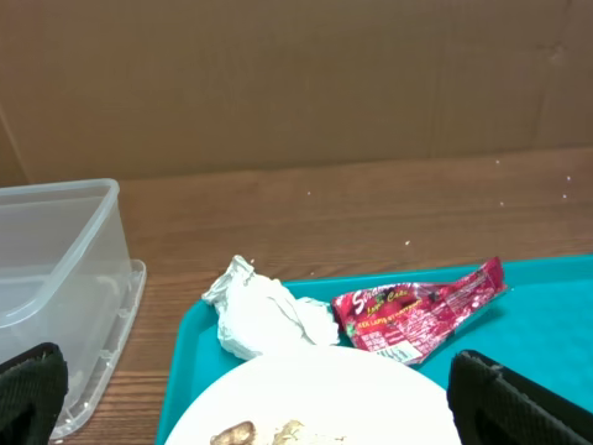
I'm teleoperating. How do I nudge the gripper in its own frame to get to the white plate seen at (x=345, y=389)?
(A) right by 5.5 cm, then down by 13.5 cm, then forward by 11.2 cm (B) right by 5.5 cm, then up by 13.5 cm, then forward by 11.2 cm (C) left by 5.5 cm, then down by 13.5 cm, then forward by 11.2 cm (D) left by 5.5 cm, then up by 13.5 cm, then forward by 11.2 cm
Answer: (A)
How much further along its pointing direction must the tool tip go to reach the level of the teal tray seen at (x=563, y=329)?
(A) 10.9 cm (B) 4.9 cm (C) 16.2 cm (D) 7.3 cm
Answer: (C)
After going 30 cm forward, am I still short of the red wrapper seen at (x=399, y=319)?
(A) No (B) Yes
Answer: (A)
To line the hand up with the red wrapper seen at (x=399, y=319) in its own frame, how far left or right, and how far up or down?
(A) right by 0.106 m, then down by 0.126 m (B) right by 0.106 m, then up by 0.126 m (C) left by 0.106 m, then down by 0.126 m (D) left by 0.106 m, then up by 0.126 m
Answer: (A)
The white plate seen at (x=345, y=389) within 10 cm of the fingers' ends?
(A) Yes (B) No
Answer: (B)
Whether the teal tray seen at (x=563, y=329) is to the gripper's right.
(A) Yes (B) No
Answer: (A)
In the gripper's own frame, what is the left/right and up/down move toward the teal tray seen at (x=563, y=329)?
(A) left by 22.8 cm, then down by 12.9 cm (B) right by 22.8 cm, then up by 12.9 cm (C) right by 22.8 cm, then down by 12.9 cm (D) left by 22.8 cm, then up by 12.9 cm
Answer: (C)
